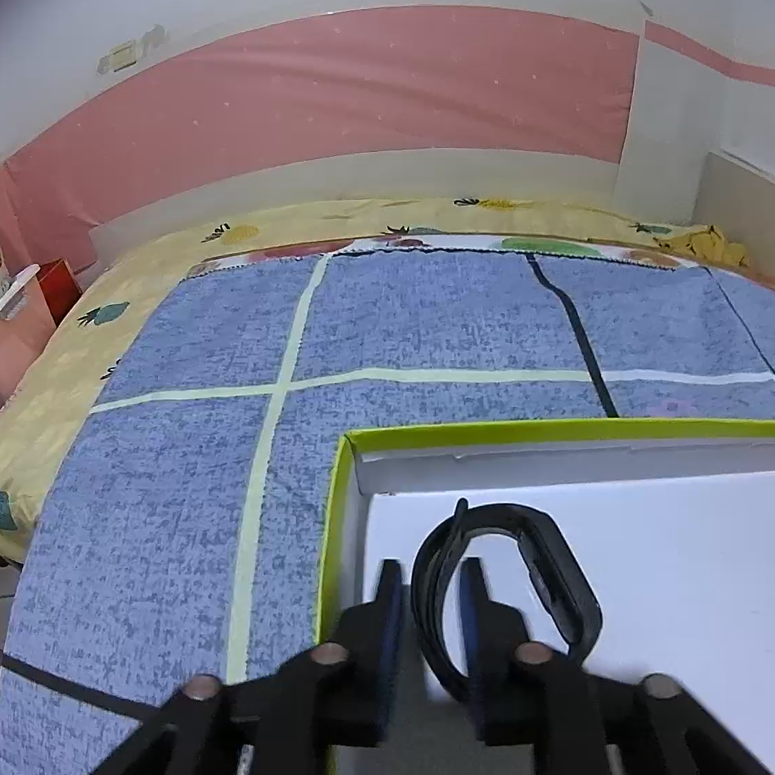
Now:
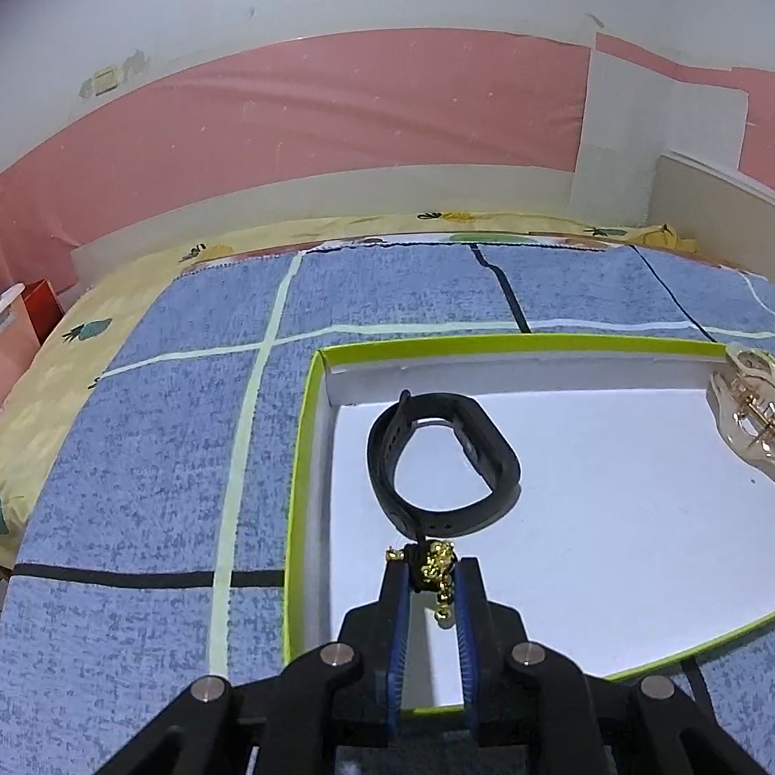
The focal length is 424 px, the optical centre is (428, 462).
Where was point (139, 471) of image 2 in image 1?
[127, 561]
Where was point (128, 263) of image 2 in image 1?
[150, 241]
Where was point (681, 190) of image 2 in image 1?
[731, 190]
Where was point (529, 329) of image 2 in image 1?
[605, 385]
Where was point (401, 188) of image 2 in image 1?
[439, 171]
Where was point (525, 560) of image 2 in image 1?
hidden
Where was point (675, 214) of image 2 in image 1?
[723, 215]
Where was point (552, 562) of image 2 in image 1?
hidden
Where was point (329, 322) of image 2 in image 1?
[359, 361]
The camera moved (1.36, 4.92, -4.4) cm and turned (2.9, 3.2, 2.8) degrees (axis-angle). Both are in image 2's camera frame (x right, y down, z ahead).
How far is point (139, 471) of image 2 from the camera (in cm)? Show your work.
In image 1: (127, 561)
Lens distortion: too large to triangulate
Depth ≈ 17.3 cm
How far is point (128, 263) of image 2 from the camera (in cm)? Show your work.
In image 1: (150, 241)
Lens distortion: too large to triangulate
Depth ≈ 105.6 cm
